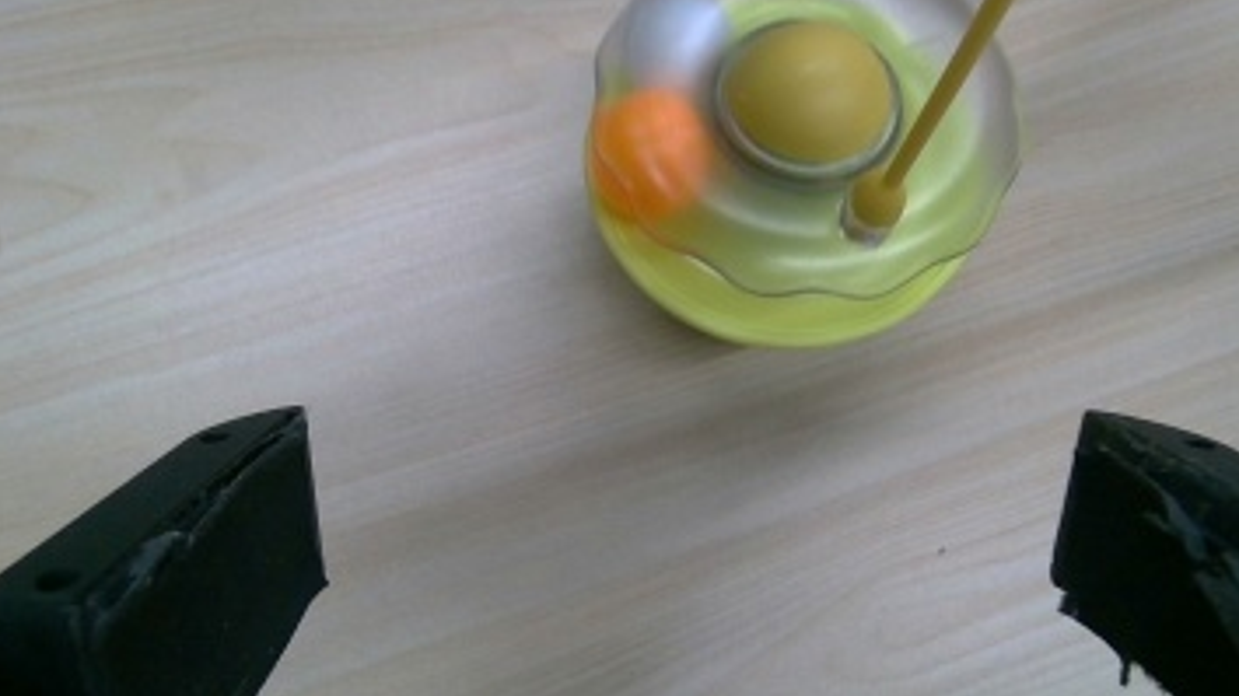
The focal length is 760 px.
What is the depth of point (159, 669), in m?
0.064
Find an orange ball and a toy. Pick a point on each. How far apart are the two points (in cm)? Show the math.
Orange ball: at (649, 134), depth ≈ 14.8 cm
Toy: at (799, 169), depth ≈ 14.3 cm
Difference across the image ≈ 2.9 cm
Depth difference = 14.8 - 14.3 = 0.5 cm
Total distance = √(difference across the image² + depth difference²) = √(2.9² + 0.5²) = 2.9 cm
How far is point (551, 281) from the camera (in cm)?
19.5
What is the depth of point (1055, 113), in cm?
22.0
